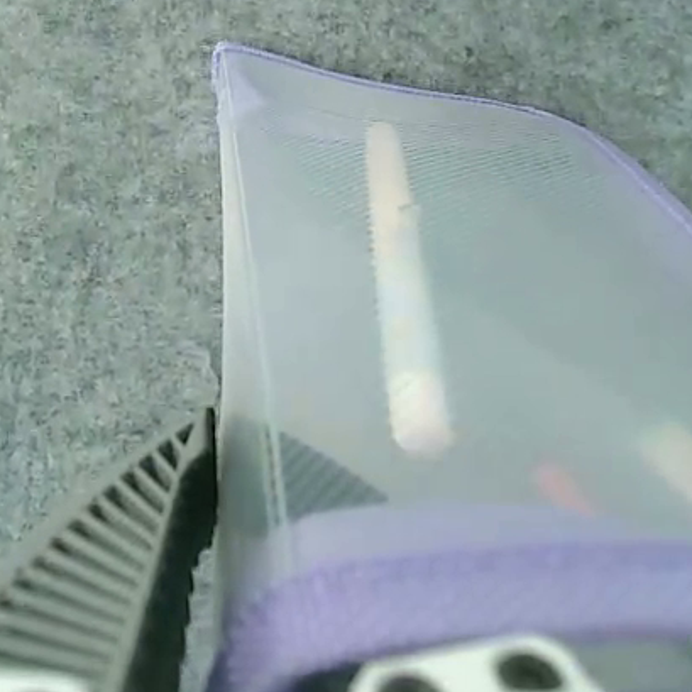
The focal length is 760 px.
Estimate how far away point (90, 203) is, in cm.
25.9
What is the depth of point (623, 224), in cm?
25.2
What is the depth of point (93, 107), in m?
0.262
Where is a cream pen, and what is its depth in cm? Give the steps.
Pixel: (403, 293)
Opposite edges: (376, 293), (428, 286)
Apparent span = sqrt((428 - 376)^2 + (293 - 286)^2) = 52 px
True span: about 1.7 cm
Distance = focal length * true span / apparent span = 760 * 1.7 / 52 = 24.8 cm
